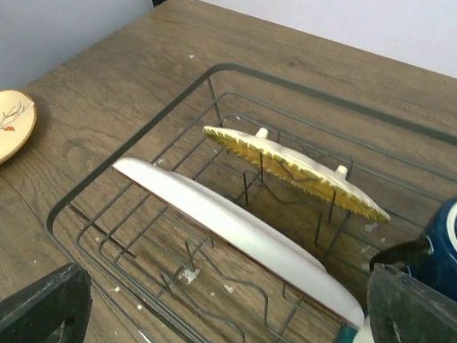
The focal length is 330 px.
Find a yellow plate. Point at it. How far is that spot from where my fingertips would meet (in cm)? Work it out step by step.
Where the fingertips would meet: at (229, 284), depth ≈ 9.5 cm
Yellow plate: at (307, 170), depth ≈ 21.7 cm
Forward = object depth - fingertip depth = 21.7 - 9.5 = 12.2 cm
Right of the fingertips ≈ 5.3 cm
Down from the fingertips ≈ -3.0 cm
Total distance = sqrt(forward^2 + right^2 + down^2) = sqrt(12.2^2 + 5.3^2 + (-3.0)^2) = 13.6 cm
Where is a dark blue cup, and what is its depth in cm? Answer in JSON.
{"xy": [454, 258], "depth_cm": 21.9}
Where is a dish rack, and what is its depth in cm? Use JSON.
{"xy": [222, 304], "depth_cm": 32.1}
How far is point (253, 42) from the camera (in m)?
0.599
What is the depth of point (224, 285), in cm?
33.2
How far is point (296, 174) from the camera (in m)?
0.316
